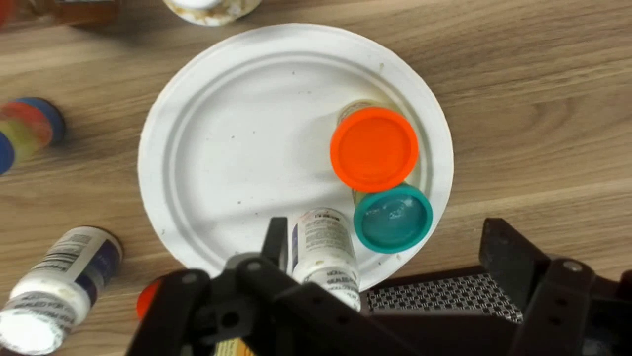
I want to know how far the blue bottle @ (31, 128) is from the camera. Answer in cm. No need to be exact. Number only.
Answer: 21
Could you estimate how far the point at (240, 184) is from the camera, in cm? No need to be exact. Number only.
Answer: 27
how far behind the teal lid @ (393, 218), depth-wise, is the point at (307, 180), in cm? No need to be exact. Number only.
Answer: 4
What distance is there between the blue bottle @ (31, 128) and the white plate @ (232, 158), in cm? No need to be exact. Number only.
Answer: 12
